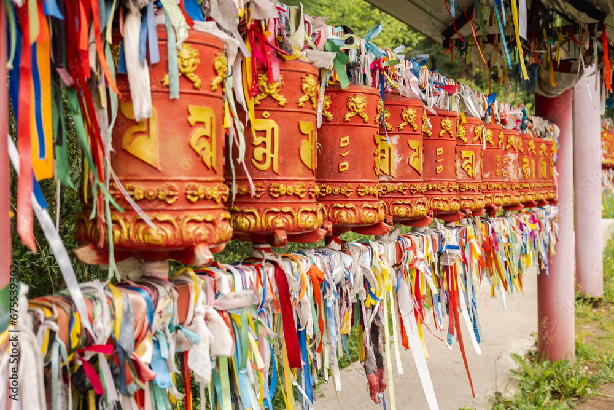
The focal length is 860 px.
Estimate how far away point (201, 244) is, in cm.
202.6
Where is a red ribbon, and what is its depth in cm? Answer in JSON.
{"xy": [26, 137], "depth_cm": 182.5}
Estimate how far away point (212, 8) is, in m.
2.130
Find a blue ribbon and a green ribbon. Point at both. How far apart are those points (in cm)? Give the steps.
Blue ribbon: pixel (37, 101), depth: about 185.7 cm
Green ribbon: pixel (86, 142), depth: about 190.1 cm
Difference in the image plane: about 12.7 cm
Depth difference = 190.1 - 185.7 = 4.4 cm
Straight-line distance = sqrt(difference in the image plane^2 + depth difference^2) = sqrt(12.7^2 + 4.4^2) = 13.4 cm
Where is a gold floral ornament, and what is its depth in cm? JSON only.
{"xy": [147, 193], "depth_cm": 197.6}
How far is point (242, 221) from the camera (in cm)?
235.6
